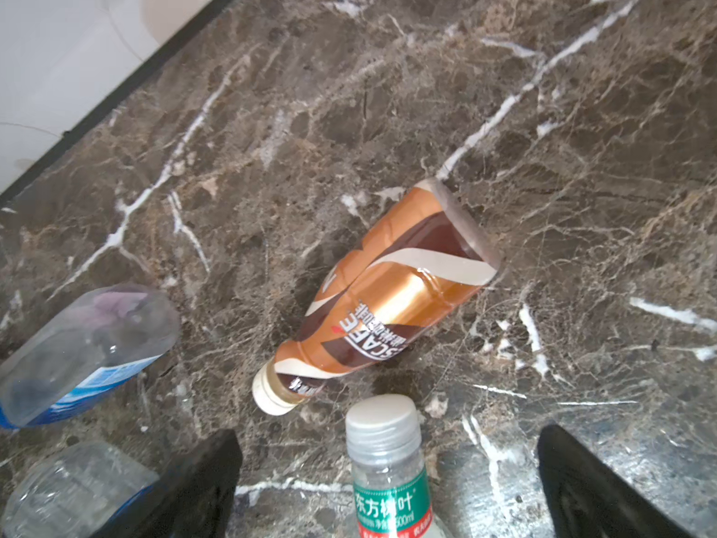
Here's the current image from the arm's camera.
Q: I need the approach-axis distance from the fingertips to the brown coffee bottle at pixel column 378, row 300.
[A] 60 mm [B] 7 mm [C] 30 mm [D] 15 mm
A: [A] 60 mm
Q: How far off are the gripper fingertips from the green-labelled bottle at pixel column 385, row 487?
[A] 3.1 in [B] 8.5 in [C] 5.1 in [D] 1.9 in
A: [A] 3.1 in
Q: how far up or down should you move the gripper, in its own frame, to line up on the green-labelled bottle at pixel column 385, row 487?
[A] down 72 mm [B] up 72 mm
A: [A] down 72 mm
